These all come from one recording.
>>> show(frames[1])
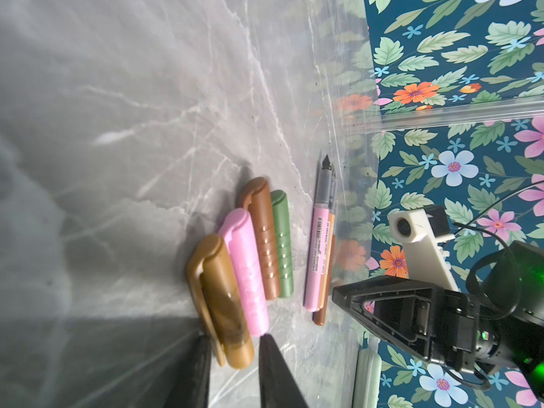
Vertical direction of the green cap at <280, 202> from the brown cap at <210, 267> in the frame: up
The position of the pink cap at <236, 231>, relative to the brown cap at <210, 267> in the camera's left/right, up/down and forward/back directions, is 0.9 centimeters to the right, 1.1 centimeters up and 1.1 centimeters forward.
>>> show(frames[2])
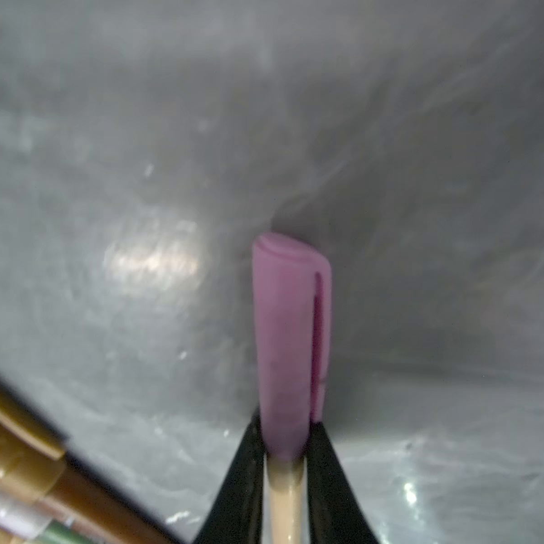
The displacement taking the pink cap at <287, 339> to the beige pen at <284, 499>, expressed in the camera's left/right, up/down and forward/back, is 0.1 centimeters to the left, 5.2 centimeters down and 2.2 centimeters forward.
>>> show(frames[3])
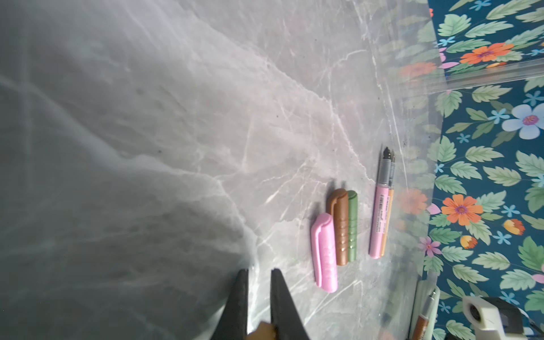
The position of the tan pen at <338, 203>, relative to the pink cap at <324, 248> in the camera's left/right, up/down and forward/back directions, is 1.4 centimeters to the right, 2.9 centimeters up and 0.7 centimeters forward.
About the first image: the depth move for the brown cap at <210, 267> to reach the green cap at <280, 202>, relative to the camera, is farther
